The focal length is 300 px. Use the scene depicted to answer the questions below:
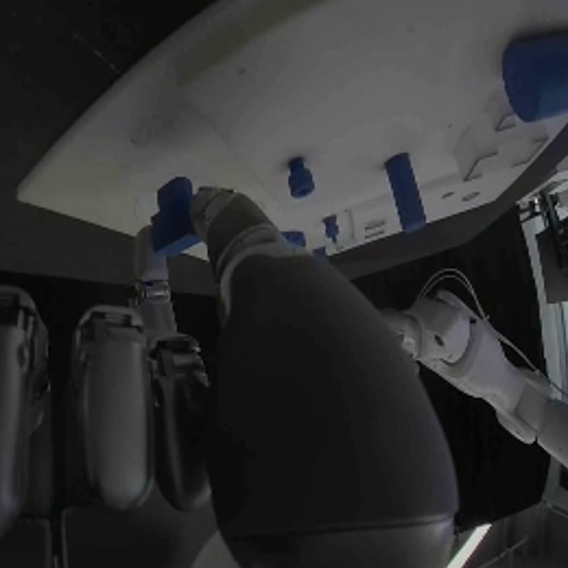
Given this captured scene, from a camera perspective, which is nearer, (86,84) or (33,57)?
(33,57)

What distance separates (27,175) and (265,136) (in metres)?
0.128

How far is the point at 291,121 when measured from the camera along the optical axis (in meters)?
0.123

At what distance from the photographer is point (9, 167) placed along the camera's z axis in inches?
4.00

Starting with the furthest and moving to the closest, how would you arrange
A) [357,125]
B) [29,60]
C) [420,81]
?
[357,125] > [420,81] > [29,60]

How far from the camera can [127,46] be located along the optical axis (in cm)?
8.4

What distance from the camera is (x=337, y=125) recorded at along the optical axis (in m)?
0.135

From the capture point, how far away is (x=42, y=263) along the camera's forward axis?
207mm

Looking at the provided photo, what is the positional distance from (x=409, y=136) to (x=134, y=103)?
0.145m

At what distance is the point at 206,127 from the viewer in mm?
131

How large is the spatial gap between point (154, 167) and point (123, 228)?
2.78 inches

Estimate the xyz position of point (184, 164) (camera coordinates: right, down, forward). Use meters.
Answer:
(-0.053, -0.054, 0.152)

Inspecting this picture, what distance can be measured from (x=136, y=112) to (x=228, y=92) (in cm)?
4.2

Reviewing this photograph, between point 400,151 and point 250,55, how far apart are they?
0.401 ft

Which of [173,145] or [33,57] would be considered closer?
[33,57]

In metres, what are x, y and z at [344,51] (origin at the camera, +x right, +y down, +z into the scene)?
(0.024, -0.065, 0.094)

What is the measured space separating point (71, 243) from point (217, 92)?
0.184 m

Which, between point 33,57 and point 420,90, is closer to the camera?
point 33,57

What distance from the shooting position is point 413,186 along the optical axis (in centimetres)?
17.5

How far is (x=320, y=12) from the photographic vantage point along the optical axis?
0.254 feet

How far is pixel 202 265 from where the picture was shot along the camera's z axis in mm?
343

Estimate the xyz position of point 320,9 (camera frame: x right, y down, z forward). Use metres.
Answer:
(0.015, -0.066, 0.077)

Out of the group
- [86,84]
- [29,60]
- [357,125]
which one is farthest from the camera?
[357,125]
